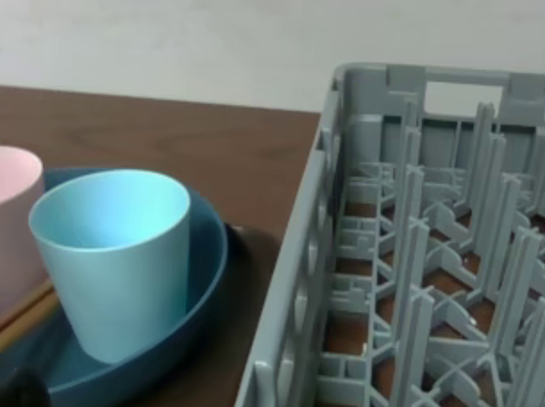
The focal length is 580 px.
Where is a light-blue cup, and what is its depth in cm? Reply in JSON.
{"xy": [111, 218], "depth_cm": 31.4}
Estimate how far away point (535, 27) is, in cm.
54.1
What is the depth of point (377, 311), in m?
0.345
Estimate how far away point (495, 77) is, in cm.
43.5
